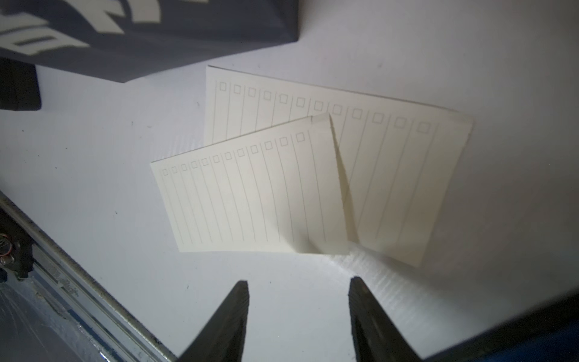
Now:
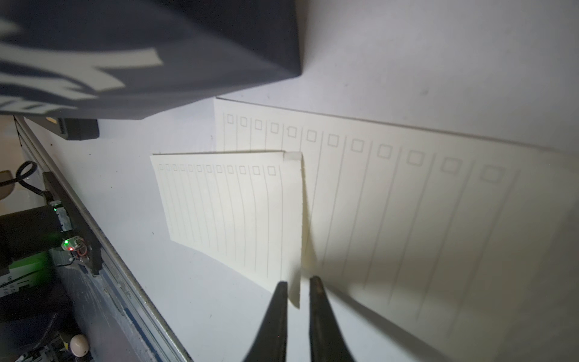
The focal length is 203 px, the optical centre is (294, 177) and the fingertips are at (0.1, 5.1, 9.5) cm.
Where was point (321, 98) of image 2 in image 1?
[307, 69]
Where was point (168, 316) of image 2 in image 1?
[131, 306]
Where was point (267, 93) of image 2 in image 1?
[258, 63]
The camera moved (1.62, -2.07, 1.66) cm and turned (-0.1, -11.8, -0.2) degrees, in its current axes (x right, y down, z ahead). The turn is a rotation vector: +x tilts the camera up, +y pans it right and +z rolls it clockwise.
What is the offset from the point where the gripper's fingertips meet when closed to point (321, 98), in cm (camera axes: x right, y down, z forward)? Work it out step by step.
Match in image 1: (307, 69)
Lens distortion: small, but non-square pixels can throw off triangulation
Depth by eye ≈ 8.0 cm
Right of the camera ≈ 1.1 cm
Down from the camera ≈ -2.9 cm
Offset = (right, down, depth) − fingertips = (1.1, -2.9, 8.0) − (0.1, 5.1, 9.5) = (1.0, -8.0, -1.5) cm
Between the fingers? no
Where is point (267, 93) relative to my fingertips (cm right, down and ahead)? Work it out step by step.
Match in image 1: (258, 63)
Lens distortion: small
Corrected for the turn = (258, 63) rotated by (0.1, 11.8, 0.2) degrees = (301, 64)
Parallax in x = 301 − 267 = 34 px
Pixels from centre = 301 − 294 = 7 px
Depth = (focal length × move right − pixels from centre × move ahead) ÷ parallax = (203 × 1.62 − 7 × 1.66) ÷ 34 = (328.86 − 11.62) ÷ 34 = 317.24 ÷ 34 = 9.3 cm
Right of the camera ≈ -1.2 cm
Down from the camera ≈ -3.6 cm
Offset = (right, down, depth) − fingertips = (-1.2, -3.6, 9.3) − (0.1, 5.1, 9.5) = (-1.3, -8.7, -0.2) cm
Between the fingers? no
